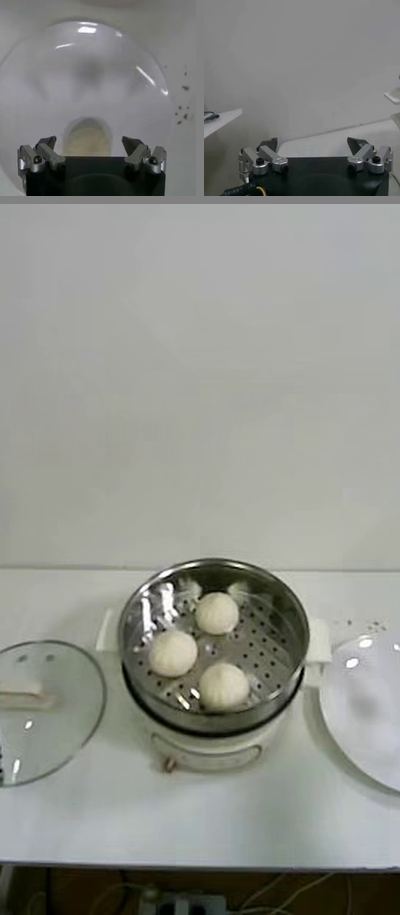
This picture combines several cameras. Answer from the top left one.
Looking at this photo, what's the depth of the bun at pixel (x=87, y=137)? (in meters) No need to be exact. 0.31 m.
Camera distance of the point at (x=175, y=187)? (in meters) No need to be exact. 0.34 m.
the depth at the point at (x=189, y=105)? (in meters) No need to be exact. 0.36 m.
Measure the straight-line distance from the point at (x=129, y=127) to the bun at pixel (x=87, y=137). (in meters) No need to be exact. 0.08 m.
What's the camera depth reading for the point at (x=193, y=175)? (in meters) No need to be exact. 0.35 m.
What's the distance to the point at (x=129, y=127) from the camera position? (in meters) No need to be exact. 0.33 m.
Estimate how far from the lens the point at (x=177, y=75) is. (in meters) No need to be exact. 0.36 m.
The point at (x=46, y=85) from the point at (x=189, y=105), distance? (in meters) No need to be exact. 0.28 m.
